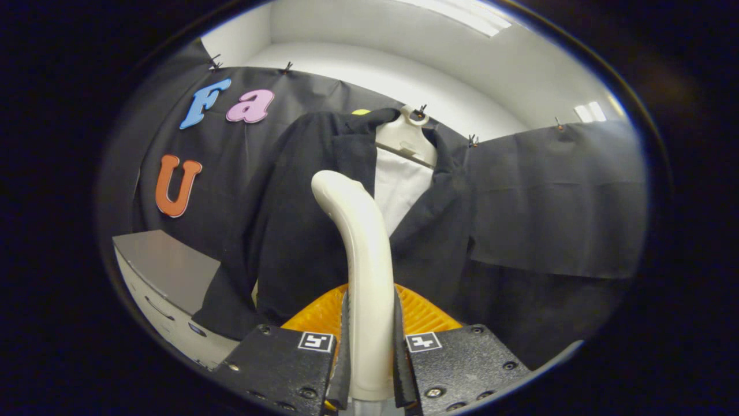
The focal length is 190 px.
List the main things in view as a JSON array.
["dark jacket", "white garment", "hanger", "curved off-white object", "gripper", "black cloth", "clips", "colorful letters", "cabinet", "ceiling lights"]
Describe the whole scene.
A gripper holds a curved, off-white object upright in front of a dark jacket on a pale hanger. Black cloth is clipped up behind it, with colorful letters on the left and a grey-topped cabinet below them. A pale wall and ceiling with lights show above the cloth.
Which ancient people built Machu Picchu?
The Inca
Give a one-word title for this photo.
Tailoring
From the camera's point of view, is the point at (361,254) or pixel (230,179) farther away?
Pixel (230,179), by depth.
